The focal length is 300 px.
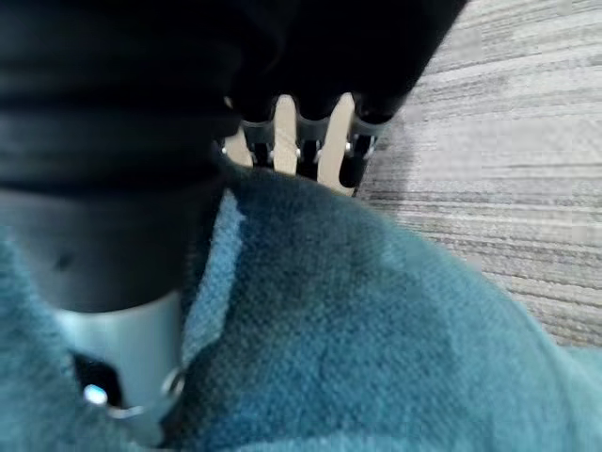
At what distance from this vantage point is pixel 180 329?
0.221 feet

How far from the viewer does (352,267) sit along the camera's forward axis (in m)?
0.088

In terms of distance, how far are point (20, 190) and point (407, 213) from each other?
39.6cm

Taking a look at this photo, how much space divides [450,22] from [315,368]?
3.48 inches

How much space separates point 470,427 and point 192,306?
0.073 m

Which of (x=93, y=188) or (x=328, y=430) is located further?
(x=328, y=430)

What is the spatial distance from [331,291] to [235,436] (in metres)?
0.042

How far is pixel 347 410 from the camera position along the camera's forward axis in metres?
0.068

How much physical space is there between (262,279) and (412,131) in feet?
1.421

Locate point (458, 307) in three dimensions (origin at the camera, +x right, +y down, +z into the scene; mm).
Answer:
(49, 19, 85)

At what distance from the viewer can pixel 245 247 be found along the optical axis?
3.48 inches

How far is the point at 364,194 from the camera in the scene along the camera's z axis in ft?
1.443

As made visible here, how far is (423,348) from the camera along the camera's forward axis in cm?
7.6

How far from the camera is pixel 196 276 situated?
0.082 metres

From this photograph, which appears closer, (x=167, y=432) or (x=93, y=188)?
(x=93, y=188)

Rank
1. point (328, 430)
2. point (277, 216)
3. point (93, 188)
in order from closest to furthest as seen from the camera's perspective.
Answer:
point (93, 188), point (328, 430), point (277, 216)

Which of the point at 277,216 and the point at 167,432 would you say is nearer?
the point at 167,432

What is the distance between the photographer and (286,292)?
0.083 metres

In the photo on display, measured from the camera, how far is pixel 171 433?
0.068 metres

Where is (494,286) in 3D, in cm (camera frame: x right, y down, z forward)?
(6.9, 1.5, 9.9)

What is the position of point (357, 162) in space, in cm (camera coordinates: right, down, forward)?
(3.7, -4.1, 15.5)

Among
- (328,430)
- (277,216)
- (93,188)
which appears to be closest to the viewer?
(93,188)

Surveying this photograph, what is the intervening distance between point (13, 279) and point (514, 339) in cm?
13.1
